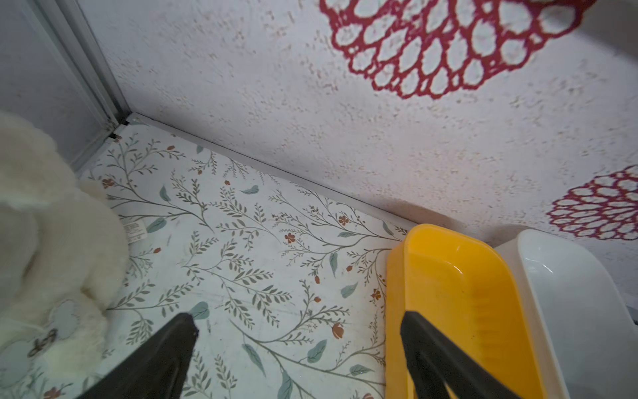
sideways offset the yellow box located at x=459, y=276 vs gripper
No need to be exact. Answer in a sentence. The horizontal offset in the image from the tool tip to the yellow box located at x=459, y=276 is 9 in to the right.
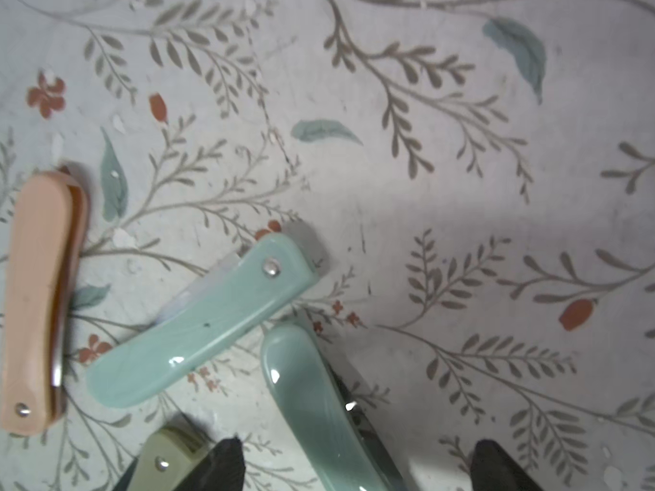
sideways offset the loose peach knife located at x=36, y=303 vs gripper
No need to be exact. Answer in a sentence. The horizontal offset in the image from the tool tip to the loose peach knife located at x=36, y=303 is 5 in to the left.
